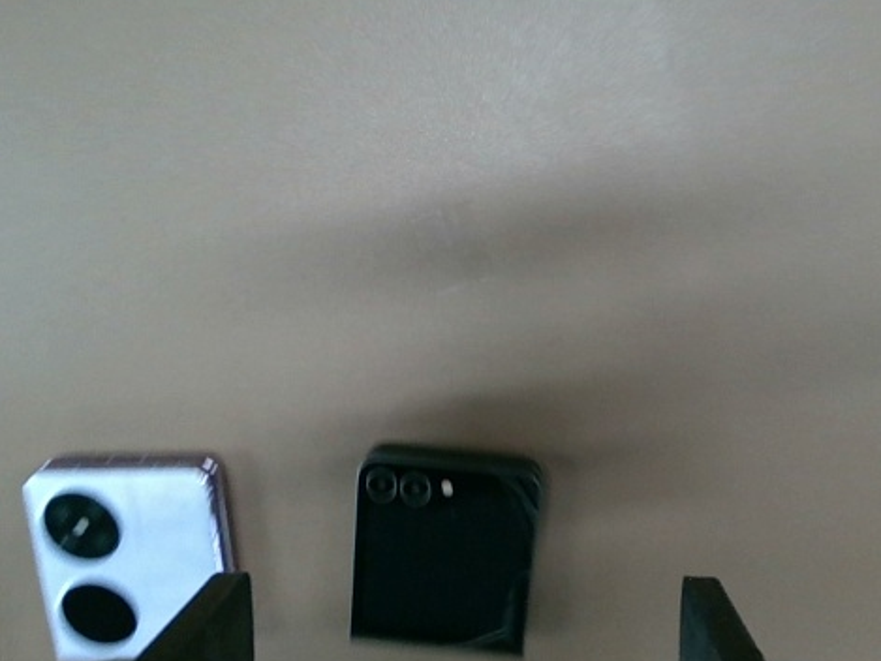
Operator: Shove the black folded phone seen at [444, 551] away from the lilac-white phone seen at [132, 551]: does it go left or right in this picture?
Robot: Right
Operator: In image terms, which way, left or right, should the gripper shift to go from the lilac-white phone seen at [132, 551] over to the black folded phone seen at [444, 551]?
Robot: Right
